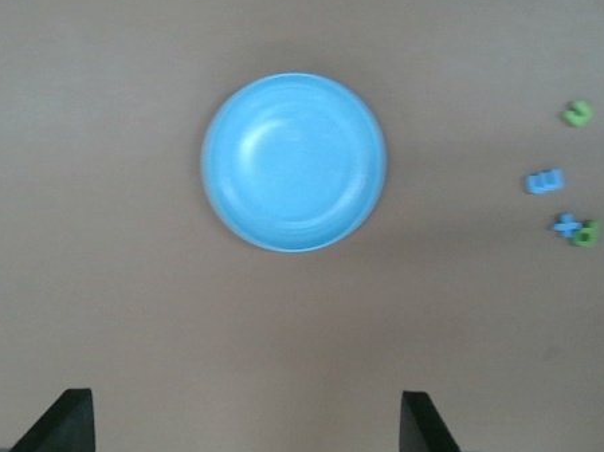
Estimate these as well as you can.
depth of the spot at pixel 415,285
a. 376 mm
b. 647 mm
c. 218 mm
b
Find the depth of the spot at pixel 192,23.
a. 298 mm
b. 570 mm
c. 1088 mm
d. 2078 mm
b
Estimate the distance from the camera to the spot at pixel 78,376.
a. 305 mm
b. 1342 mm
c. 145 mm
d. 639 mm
d
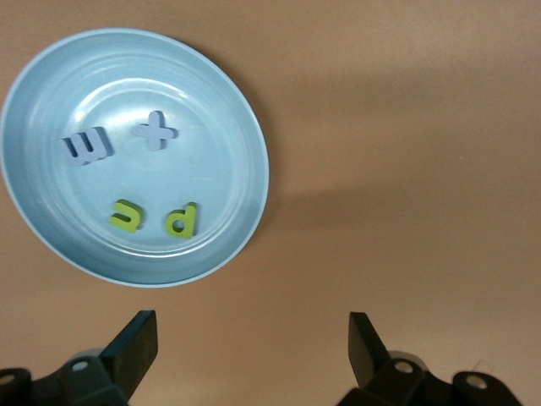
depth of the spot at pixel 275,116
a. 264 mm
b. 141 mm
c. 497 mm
a
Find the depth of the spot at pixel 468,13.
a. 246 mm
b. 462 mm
a
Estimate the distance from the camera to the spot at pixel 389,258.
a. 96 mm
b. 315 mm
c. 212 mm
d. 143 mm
b
